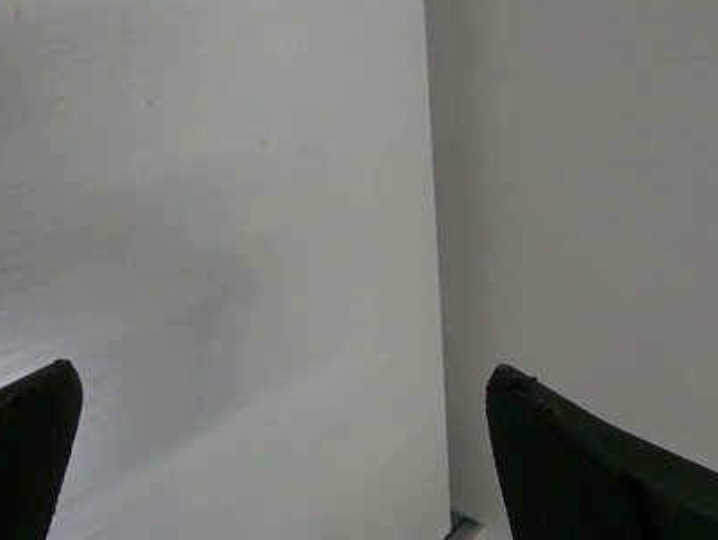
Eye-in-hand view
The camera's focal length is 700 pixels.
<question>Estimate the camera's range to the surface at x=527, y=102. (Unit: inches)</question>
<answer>14.0</answer>
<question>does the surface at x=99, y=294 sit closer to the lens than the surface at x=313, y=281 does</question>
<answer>Yes</answer>
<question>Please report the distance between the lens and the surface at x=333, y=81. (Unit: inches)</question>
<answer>11.8</answer>
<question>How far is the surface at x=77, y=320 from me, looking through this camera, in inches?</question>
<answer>8.5</answer>
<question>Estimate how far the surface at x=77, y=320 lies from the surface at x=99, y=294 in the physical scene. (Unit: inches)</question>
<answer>0.4</answer>
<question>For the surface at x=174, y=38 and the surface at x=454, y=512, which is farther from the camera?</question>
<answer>surface at x=454, y=512</answer>
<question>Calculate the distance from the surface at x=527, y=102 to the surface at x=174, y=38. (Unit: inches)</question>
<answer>7.5</answer>
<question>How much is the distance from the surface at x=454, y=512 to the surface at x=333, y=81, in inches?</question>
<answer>11.4</answer>
